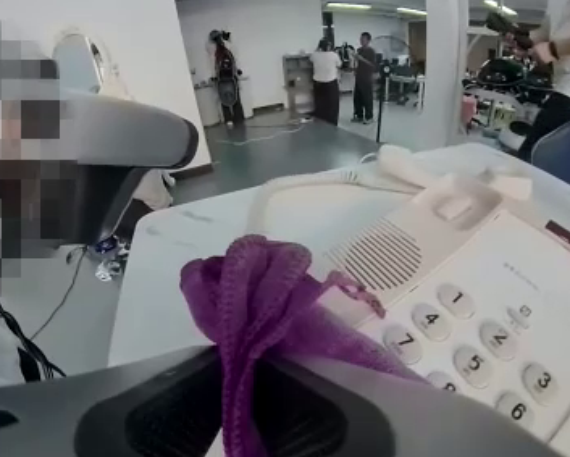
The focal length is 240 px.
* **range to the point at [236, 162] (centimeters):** 267.7
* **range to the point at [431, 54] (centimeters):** 152.8
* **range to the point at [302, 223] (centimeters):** 26.9
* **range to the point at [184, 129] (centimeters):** 10.2
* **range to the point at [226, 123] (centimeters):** 417.1
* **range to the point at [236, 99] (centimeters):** 369.1
